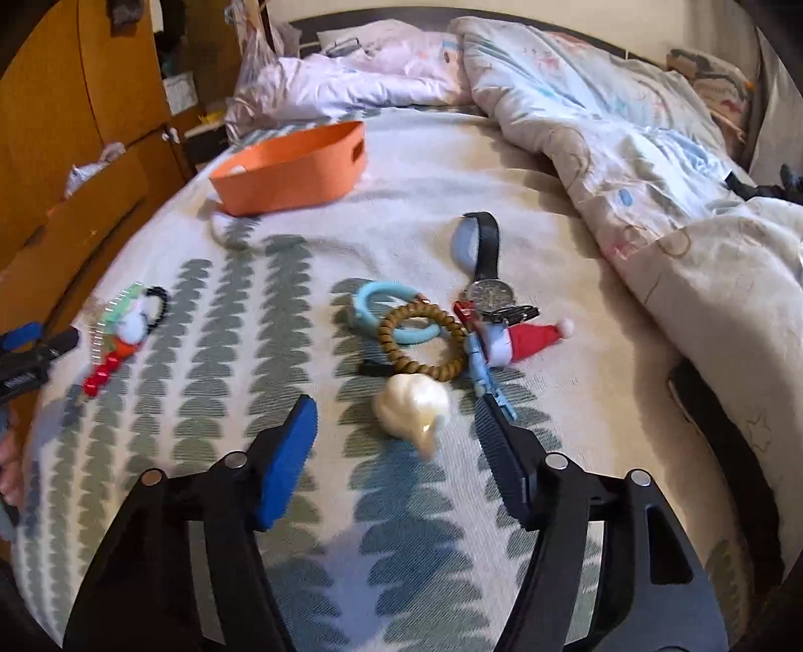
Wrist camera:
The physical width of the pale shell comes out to 3 centimetres.
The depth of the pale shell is 13 centimetres.
